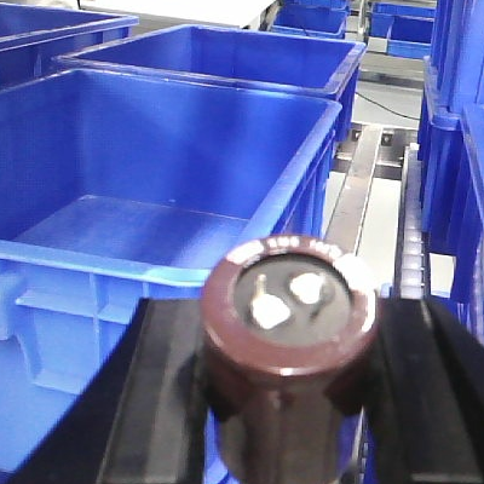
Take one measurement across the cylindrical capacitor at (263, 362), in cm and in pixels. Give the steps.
True span ≈ 2.4 cm
Edges: (206, 362), (368, 362)
Span in the image = 368 − 206 = 162 px
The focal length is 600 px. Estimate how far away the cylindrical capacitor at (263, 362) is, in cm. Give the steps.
Distance = focal length × true span ÷ span in the image = 600 × 2.4 ÷ 162 = 8.9 cm
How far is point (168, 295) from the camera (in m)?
0.281
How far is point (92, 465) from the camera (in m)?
0.070
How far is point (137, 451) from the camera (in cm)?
7.3
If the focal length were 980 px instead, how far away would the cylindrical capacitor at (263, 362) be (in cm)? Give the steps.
Distance = focal length × true span ÷ span in the image = 980 × 2.4 ÷ 162 = 14.5 cm
